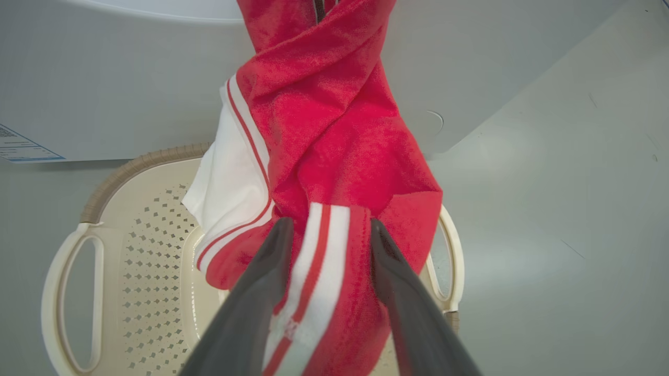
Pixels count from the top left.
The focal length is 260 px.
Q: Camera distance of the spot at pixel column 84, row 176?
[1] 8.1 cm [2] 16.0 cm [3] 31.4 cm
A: [3]
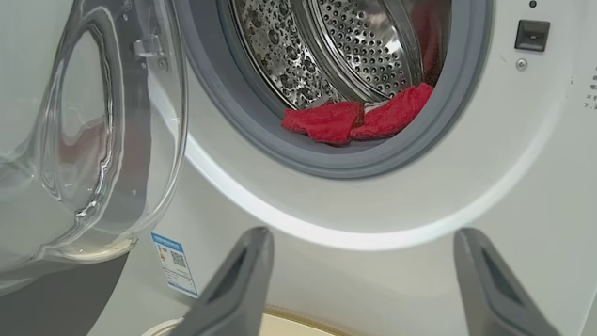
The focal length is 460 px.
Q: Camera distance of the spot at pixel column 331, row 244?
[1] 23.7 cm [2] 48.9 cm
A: [2]
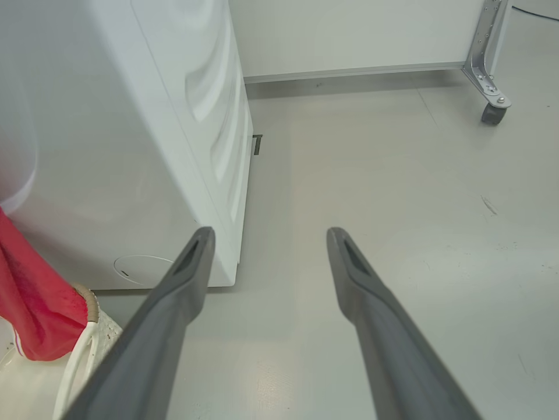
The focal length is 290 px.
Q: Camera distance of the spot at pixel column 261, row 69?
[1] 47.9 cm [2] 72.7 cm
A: [2]
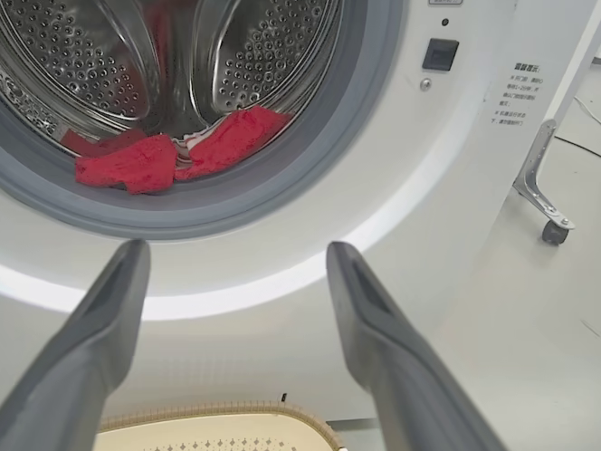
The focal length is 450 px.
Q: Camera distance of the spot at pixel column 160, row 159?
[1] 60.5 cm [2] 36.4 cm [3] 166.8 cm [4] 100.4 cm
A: [2]
